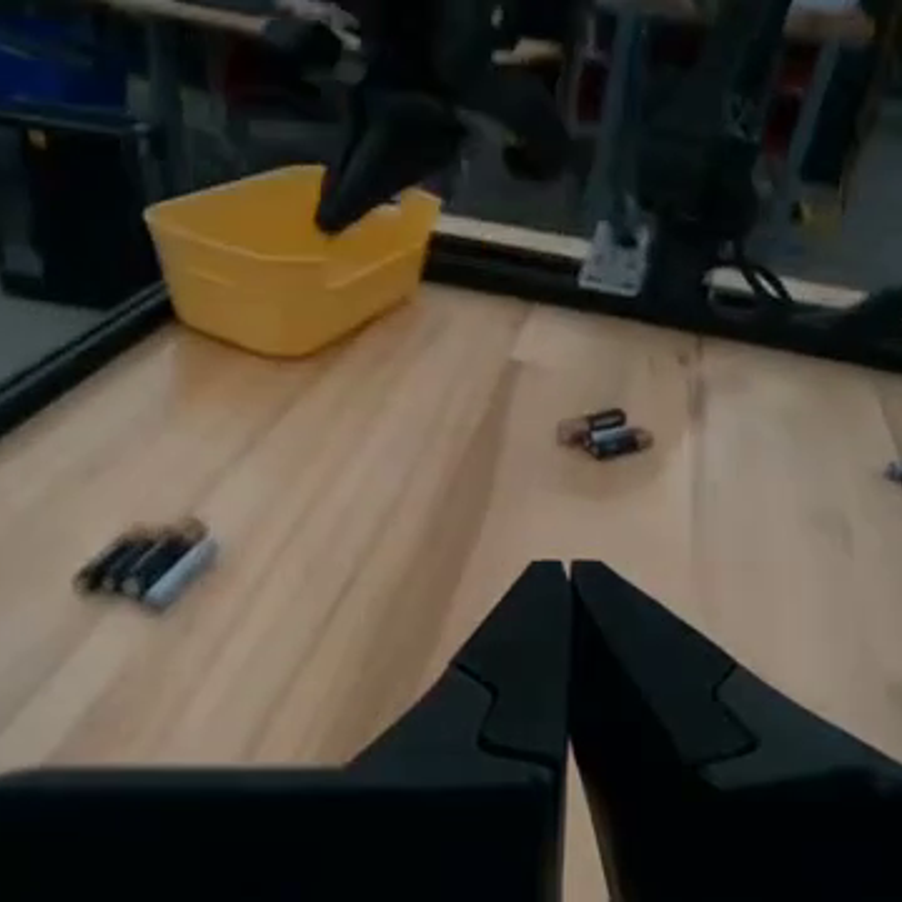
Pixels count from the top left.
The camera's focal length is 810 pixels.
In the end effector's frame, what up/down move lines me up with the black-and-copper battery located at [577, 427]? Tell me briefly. The gripper should go 4.0in down.
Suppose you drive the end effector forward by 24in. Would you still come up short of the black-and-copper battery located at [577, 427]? no
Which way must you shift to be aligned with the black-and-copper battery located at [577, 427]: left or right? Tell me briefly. Hmm, right.
